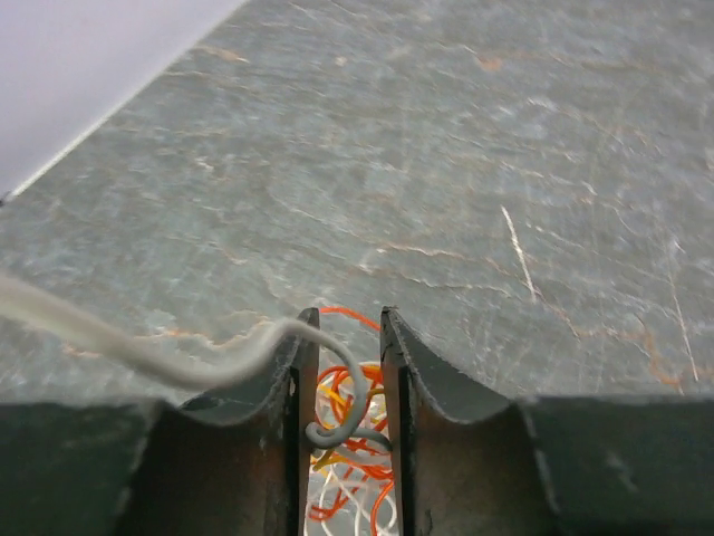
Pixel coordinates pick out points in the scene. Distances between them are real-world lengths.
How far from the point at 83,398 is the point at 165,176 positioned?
0.18m

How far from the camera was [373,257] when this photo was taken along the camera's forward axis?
294 millimetres

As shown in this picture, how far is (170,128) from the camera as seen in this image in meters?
0.39

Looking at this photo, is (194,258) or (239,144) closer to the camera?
(194,258)

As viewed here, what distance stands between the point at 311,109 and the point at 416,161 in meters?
0.11

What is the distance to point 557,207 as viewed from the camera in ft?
0.93

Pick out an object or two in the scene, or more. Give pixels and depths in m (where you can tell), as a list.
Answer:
- table (469, 168): 0.309 m
- cables (348, 447)

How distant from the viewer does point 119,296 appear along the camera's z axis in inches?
12.64

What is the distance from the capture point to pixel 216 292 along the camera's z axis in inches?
12.05

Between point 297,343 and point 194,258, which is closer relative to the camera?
point 297,343

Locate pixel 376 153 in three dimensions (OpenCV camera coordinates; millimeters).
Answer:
(16, -87, 330)

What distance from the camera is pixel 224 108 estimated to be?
38.2cm

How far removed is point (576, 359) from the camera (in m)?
0.24

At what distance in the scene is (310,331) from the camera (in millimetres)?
124

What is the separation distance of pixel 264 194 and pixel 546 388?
233 mm

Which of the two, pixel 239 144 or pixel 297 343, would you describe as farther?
pixel 239 144

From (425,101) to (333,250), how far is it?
14.4 centimetres

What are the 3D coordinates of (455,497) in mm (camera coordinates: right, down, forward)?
(13, 30, 57)
